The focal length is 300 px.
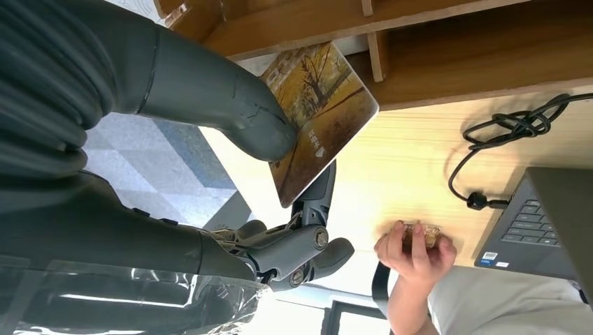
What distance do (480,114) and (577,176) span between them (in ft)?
0.390

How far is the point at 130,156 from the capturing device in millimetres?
2181

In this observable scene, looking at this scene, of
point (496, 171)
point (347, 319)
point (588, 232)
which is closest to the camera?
point (588, 232)

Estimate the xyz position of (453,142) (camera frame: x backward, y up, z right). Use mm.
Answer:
(-319, 31, 168)

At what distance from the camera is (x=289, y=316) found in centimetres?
361.0

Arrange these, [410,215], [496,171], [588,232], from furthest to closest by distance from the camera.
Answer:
1. [410,215]
2. [496,171]
3. [588,232]

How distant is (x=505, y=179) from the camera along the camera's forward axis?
1.121 feet

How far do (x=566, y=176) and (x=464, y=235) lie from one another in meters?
0.185

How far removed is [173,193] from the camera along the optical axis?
2487mm

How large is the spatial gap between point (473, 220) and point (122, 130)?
2.065 meters

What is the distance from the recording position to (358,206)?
46.6cm

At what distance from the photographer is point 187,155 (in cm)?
196.9

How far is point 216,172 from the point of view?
6.722 feet

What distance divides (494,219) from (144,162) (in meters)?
2.267

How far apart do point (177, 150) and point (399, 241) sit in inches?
69.66

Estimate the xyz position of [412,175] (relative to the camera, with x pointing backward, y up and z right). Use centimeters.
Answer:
(-37.7, -0.5, 14.7)

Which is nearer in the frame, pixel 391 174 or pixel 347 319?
pixel 391 174

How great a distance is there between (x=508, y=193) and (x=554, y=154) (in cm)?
7.5

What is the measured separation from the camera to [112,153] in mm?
2196

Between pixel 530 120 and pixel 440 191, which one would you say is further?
pixel 440 191

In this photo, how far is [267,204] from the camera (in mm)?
527

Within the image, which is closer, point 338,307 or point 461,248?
point 461,248

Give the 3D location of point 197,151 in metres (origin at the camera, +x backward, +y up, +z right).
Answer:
(-1.900, 0.128, -0.619)
